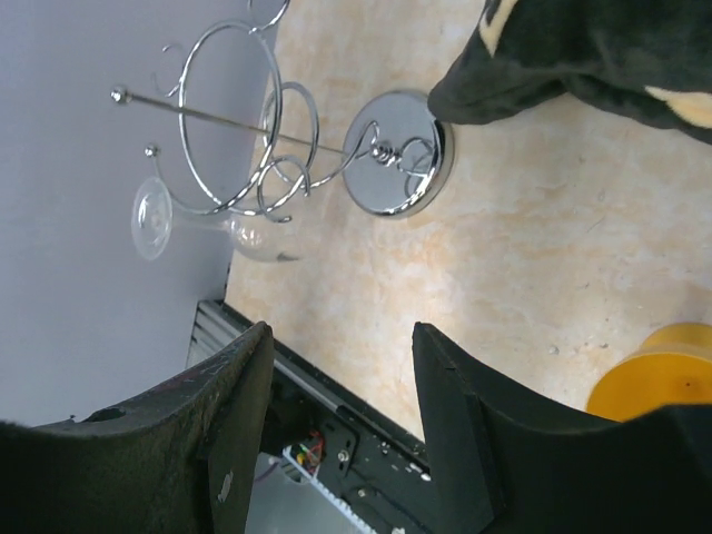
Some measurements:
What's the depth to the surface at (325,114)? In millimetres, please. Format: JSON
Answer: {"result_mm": 589}
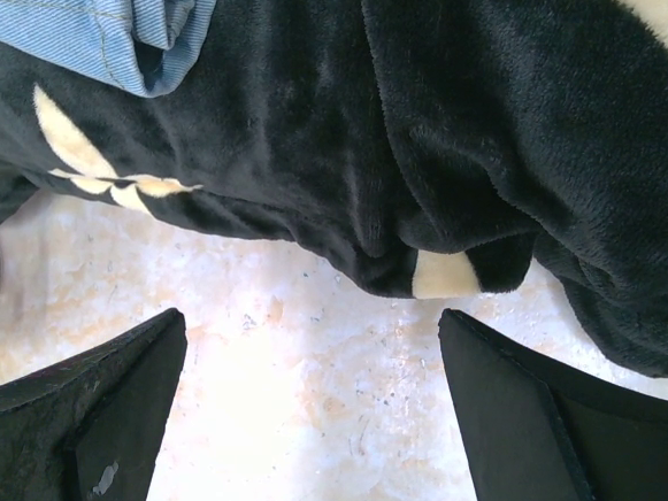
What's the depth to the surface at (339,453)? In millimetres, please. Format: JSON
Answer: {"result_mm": 325}
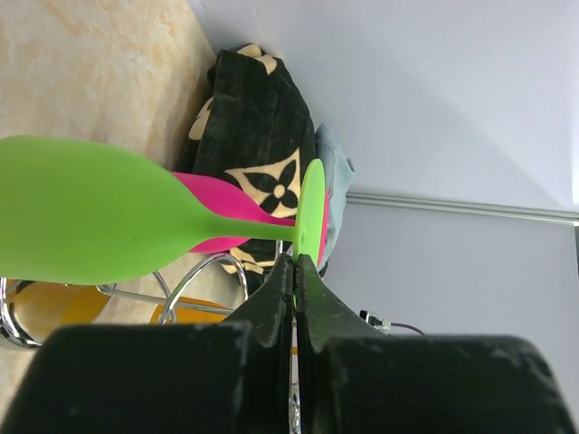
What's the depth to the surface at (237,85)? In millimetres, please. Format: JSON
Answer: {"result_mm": 535}
